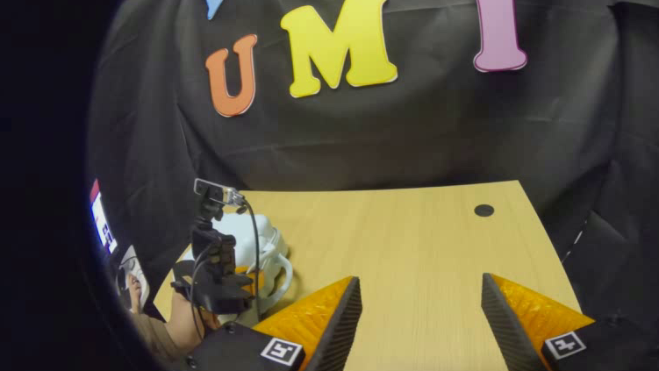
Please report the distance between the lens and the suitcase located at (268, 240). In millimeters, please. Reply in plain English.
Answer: The camera sees the suitcase located at (268, 240) at a depth of 635 millimeters.
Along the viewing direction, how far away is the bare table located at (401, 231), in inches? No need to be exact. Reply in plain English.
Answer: Looking through the camera, the bare table located at (401, 231) is about 26 inches away.
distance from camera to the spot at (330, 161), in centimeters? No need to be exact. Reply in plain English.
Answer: Relative to the camera, the spot at (330, 161) sits at a depth of 94 centimeters.
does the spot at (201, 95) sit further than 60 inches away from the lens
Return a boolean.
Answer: false
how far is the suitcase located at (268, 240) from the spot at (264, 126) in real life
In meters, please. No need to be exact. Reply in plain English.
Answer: A string stretched from the spot at (264, 126) to the suitcase located at (268, 240) would measure 0.53 meters.
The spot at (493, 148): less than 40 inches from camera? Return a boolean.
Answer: true
